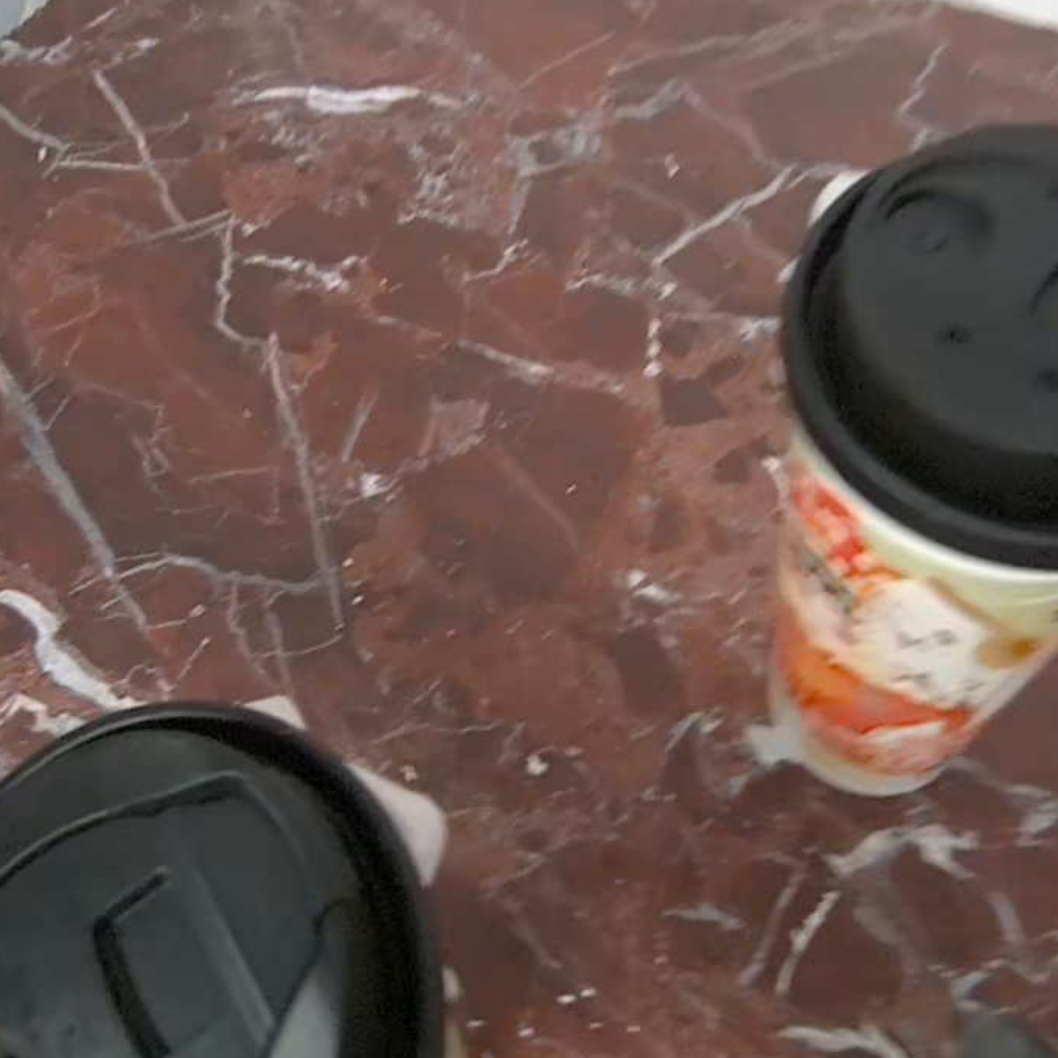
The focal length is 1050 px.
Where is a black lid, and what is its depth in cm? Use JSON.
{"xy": [1037, 334], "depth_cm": 18.7}
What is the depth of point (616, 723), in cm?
34.8
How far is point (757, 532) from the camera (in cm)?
37.9
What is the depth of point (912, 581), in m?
0.210
